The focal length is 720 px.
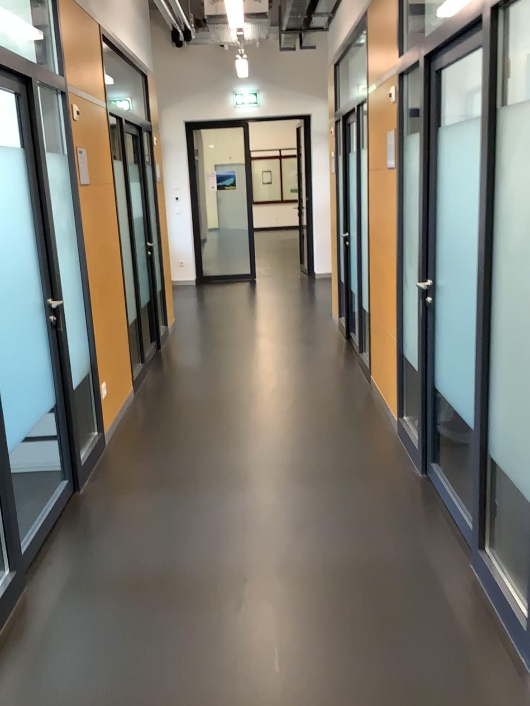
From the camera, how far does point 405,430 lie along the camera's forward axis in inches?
164

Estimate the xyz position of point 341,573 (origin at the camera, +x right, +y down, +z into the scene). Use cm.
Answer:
(30, 88, 289)

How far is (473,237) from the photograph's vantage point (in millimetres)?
2602

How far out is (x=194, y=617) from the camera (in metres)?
2.65

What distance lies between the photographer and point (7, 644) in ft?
8.33

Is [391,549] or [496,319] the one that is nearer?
[496,319]

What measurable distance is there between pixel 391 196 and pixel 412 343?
3.36 ft

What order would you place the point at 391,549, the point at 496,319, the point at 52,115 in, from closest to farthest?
the point at 496,319, the point at 391,549, the point at 52,115

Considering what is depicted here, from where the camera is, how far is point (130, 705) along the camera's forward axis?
2.22 meters

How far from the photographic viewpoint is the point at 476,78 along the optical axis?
253 centimetres

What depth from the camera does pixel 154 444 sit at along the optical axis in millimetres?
4416

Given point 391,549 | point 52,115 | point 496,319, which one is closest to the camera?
point 496,319

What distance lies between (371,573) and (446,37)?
216 cm

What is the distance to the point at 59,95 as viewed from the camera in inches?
152

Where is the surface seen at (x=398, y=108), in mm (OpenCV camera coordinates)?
(733, -1342, 3971)

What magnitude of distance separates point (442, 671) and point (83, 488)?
2150mm

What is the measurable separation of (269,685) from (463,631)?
27.5 inches

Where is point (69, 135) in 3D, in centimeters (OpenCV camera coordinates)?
(-109, -120, 399)

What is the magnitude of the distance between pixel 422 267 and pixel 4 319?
1.98 metres

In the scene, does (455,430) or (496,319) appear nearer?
(496,319)

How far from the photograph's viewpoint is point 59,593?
9.28 ft

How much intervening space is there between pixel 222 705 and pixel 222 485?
1615 mm
